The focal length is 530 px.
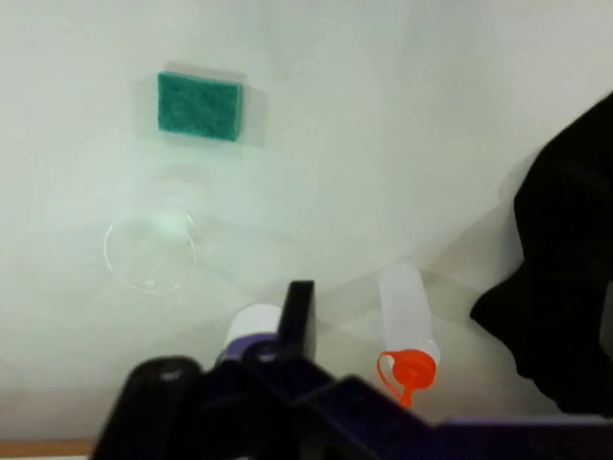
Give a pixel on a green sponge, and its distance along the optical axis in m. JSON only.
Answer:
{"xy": [200, 107], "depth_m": 0.575}

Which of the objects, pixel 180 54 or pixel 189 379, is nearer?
pixel 189 379

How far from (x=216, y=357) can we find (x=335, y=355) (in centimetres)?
15.7

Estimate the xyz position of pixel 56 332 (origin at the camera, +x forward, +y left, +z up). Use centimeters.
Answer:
(71.7, 31.8, -13.2)

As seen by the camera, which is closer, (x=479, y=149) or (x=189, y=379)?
(x=189, y=379)

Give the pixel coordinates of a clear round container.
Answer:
[150, 251]

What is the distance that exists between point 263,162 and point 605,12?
0.392 meters

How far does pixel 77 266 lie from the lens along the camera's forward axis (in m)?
0.678

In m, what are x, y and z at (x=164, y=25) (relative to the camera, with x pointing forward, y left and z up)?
(0.562, 0.142, 0.207)

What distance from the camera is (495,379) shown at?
71.1 cm

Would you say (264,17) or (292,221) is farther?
(292,221)

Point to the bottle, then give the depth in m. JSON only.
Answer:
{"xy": [404, 307], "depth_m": 0.558}

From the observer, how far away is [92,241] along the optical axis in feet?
2.179

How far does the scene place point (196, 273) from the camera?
67.2 cm

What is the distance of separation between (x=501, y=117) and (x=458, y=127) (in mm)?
48

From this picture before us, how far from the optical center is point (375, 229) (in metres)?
0.637

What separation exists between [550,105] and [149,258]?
49.7cm

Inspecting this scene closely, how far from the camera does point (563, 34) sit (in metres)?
0.538

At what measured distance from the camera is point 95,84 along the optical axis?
59.0cm

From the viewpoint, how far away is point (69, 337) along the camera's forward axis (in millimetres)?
718
